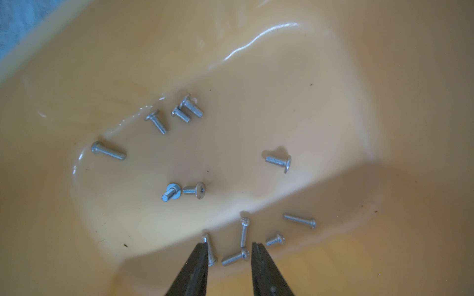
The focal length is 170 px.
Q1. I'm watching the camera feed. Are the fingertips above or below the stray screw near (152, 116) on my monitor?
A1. The fingertips appear below the stray screw near (152, 116) in the photo.

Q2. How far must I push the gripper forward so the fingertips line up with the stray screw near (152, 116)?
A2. Close to 2.0 inches.

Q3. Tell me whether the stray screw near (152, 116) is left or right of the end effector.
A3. Pretty sure it's left.

